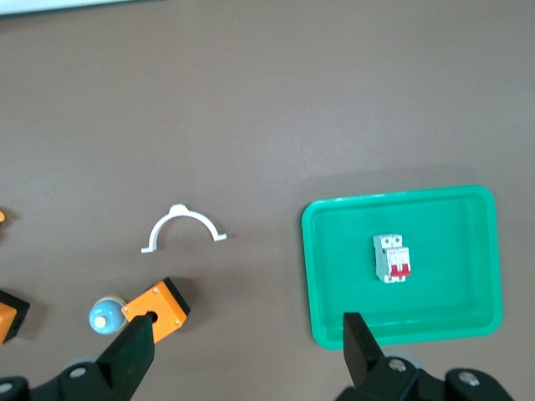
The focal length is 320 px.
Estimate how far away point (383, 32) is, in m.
0.562
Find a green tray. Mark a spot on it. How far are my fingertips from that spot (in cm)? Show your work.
Where the fingertips would meet: pixel (248, 319), depth ≈ 16.4 cm
Green tray: pixel (450, 298), depth ≈ 58.0 cm
Forward = object depth − fingertip depth = 58.0 − 16.4 = 41.6 cm
Right of the fingertips ≈ 33.8 cm
Down from the fingertips ≈ 11.6 cm
Total distance = √(forward² + right² + down²) = √(41.6² + 33.8² + 11.6²) = 54.8 cm
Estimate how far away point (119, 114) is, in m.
0.572
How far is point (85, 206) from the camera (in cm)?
58.0
